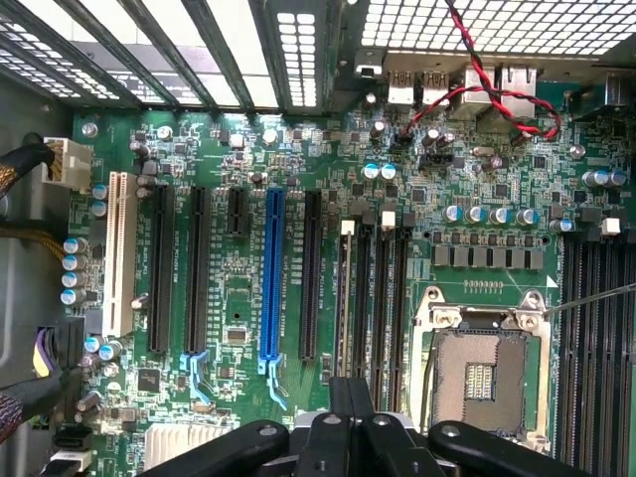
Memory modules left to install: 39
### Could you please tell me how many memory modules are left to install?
39 memory modules

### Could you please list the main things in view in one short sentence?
A green motherboard in a metal case, with expansion slots, memory slots, a CPU socket, capacitors, cables and a black gripper.

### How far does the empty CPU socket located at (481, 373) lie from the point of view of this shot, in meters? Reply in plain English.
The scene depth at the empty CPU socket located at (481, 373) is 0.215 meters.

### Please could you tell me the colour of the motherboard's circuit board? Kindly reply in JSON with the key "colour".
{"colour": "green"}

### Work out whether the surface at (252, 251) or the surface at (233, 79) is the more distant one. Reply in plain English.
Between the surface at (252, 251) and the surface at (233, 79), the greater distance from the camera belongs to the surface at (252, 251).

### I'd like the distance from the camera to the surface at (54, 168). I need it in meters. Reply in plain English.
Seen from the camera, the surface at (54, 168) lies at a depth of 0.189 meters.

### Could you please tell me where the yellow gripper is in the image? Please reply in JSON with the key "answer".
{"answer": "The gripper is black, not yellow, and it is at the bottom of the image."}

